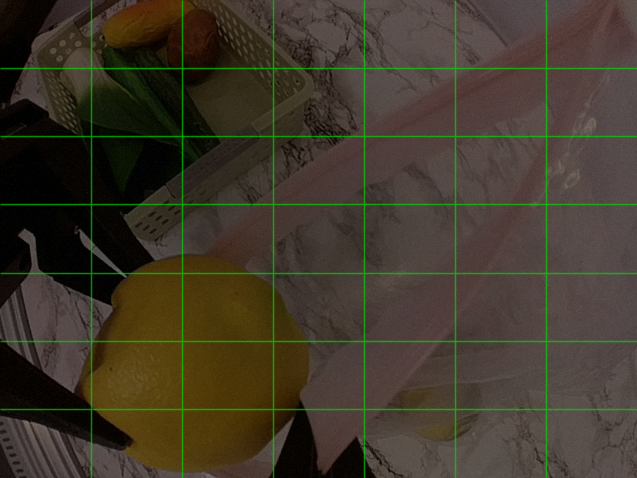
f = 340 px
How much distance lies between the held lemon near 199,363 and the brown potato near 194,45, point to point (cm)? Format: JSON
{"answer_cm": 33.5}
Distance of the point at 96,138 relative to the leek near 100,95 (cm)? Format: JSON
{"answer_cm": 4.5}
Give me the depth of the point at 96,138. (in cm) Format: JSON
{"answer_cm": 28.6}
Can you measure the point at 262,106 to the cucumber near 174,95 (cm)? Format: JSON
{"answer_cm": 9.4}
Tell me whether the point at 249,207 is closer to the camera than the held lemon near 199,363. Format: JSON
{"answer": false}
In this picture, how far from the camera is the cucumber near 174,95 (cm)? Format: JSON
{"answer_cm": 31.5}
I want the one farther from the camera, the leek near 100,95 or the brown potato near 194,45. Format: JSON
{"answer": "brown potato"}
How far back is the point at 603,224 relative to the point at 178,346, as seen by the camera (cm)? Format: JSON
{"answer_cm": 23.1}
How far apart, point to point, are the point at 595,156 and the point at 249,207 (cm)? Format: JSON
{"answer_cm": 43.8}
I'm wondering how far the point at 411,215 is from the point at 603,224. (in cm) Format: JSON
{"answer_cm": 26.0}
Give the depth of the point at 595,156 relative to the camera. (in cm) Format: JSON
{"answer_cm": 33.2}
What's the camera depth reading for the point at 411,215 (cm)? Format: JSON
{"answer_cm": 32.7}
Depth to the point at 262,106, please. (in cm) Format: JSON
{"answer_cm": 34.5}
